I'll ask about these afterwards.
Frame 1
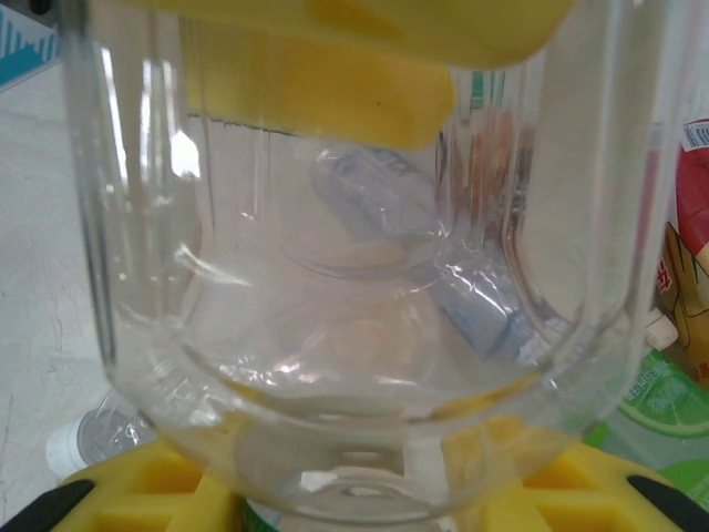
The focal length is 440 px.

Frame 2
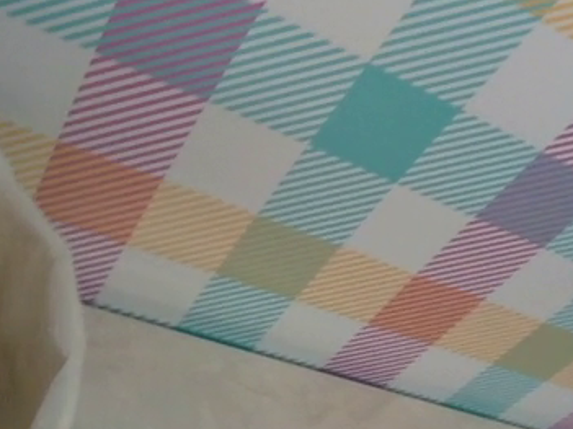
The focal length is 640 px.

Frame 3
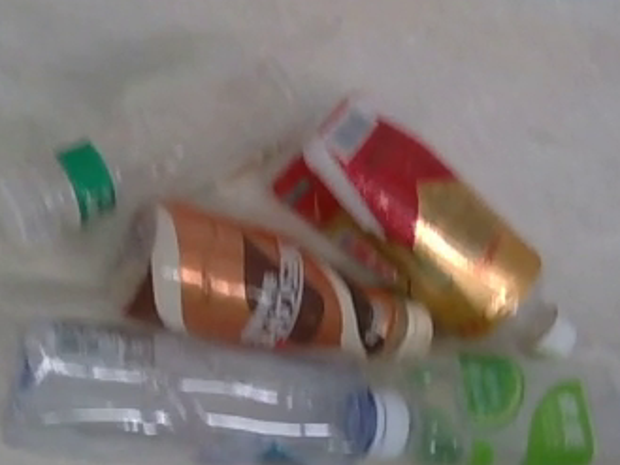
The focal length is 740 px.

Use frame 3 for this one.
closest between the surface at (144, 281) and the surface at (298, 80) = The surface at (144, 281).
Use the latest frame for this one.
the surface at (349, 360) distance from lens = 36.6 cm.
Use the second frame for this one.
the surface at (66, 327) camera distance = 24.9 cm.
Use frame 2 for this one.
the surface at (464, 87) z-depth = 47.8 cm.
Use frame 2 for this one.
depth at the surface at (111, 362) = 59.1 cm.
